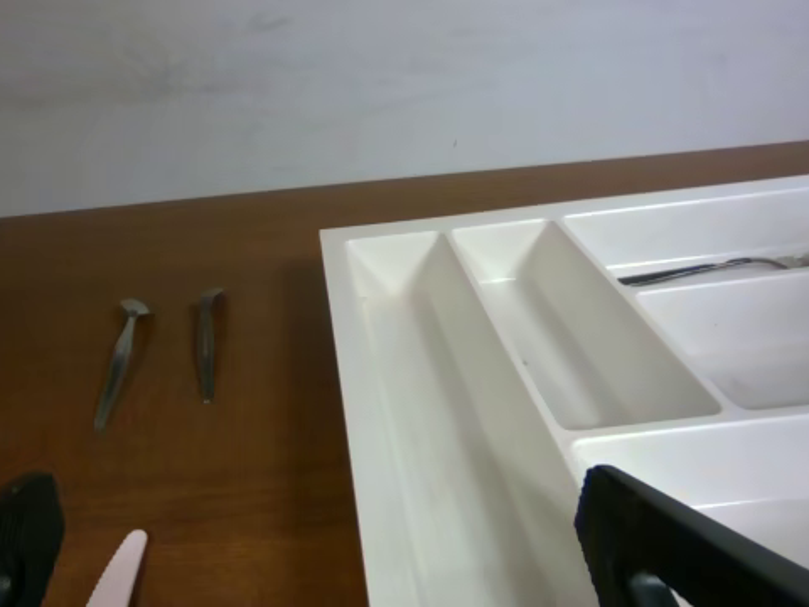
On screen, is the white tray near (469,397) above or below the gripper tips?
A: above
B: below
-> A
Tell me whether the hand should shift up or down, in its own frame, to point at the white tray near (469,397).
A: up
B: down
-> B
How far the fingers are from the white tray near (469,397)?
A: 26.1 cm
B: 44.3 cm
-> A
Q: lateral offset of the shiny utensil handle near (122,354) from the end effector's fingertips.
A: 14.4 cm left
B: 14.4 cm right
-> A
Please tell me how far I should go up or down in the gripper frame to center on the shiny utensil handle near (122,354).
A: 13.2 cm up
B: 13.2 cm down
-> B
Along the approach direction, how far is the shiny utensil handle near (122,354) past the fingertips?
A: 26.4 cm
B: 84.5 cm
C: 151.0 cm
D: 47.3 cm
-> A
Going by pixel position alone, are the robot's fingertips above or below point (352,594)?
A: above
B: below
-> A
